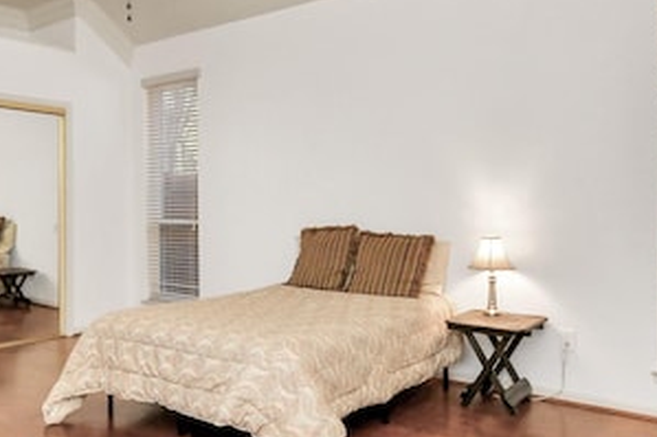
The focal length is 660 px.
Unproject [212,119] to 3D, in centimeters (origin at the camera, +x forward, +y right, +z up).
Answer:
(591, -108, 90)

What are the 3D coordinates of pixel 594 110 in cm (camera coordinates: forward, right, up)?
(411, 157, 65)

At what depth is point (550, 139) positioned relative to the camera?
4.26 meters

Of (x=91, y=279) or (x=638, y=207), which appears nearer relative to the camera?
(x=638, y=207)

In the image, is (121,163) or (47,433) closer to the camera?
(47,433)

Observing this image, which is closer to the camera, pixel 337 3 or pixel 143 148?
pixel 337 3

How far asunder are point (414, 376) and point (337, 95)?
230cm

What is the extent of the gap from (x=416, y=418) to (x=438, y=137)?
75.3 inches

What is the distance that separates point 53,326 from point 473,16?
4398 millimetres

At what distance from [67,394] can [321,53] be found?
10.5 ft

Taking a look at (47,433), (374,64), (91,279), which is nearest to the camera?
(47,433)

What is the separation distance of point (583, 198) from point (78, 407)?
321cm

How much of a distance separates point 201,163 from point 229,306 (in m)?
2.39

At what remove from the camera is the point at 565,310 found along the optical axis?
424cm

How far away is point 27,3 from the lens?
6.11 m

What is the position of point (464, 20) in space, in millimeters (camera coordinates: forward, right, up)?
(4577, 907, 1348)

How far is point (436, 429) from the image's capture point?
371cm

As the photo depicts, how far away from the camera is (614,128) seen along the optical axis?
4043 mm

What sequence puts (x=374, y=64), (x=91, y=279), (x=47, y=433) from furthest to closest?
(x=91, y=279), (x=374, y=64), (x=47, y=433)

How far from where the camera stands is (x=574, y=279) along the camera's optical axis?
4.20m

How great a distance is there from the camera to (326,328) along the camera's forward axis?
3.39 metres

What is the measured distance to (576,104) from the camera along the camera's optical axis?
13.7 ft

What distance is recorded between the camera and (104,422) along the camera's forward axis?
3.60 metres
